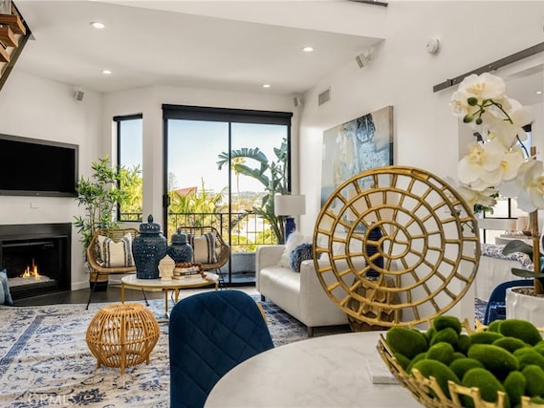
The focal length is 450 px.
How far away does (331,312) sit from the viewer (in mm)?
3721

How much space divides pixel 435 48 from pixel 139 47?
2.86m

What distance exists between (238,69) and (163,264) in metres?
2.62

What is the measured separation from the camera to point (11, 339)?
3655 mm

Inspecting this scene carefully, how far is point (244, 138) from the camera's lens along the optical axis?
256 inches

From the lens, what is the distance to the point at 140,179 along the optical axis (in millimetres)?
6291

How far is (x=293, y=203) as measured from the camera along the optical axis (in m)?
5.57

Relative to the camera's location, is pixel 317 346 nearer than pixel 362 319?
No

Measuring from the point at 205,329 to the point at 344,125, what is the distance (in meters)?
3.98

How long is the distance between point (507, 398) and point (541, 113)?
21.4 ft

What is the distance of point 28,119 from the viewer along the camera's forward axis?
5537 millimetres

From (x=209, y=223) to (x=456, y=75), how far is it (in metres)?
3.97

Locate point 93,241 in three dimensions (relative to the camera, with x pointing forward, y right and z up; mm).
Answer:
(5135, -2028, -423)

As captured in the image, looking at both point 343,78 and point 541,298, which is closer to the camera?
point 541,298

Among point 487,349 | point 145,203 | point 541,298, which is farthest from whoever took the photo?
point 145,203

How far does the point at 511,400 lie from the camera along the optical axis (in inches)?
22.6

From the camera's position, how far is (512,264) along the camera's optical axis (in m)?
4.50

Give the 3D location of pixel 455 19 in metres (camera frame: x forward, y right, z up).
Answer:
(3.34, 1.36, 1.36)

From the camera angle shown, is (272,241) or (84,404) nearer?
(84,404)

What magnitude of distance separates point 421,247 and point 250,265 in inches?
130

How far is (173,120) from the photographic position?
20.4ft

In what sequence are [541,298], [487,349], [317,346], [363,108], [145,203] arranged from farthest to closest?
1. [145,203]
2. [363,108]
3. [317,346]
4. [541,298]
5. [487,349]

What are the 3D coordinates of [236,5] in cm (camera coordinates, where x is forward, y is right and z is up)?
(393, -31, 173)
